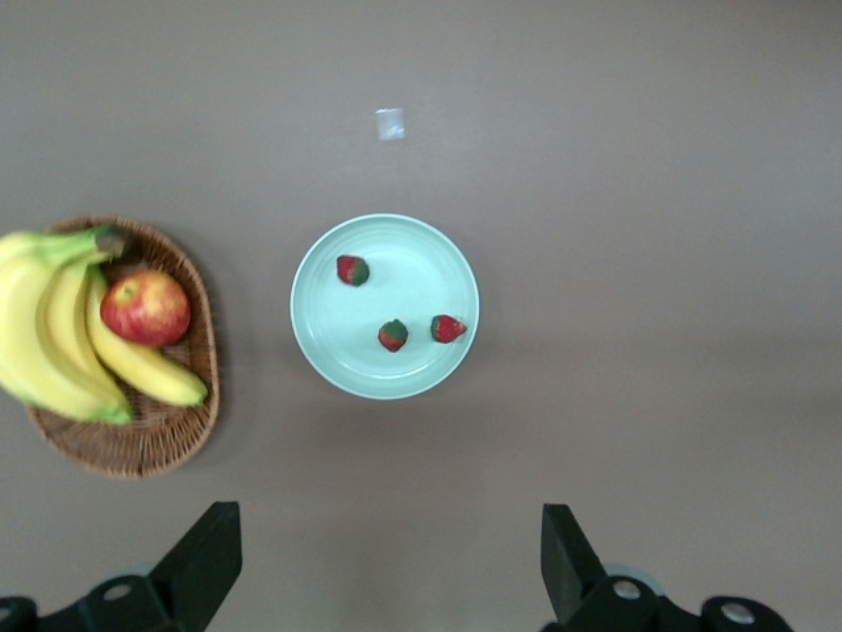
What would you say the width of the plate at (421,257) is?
199 millimetres
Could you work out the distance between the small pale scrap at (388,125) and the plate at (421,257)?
140 millimetres
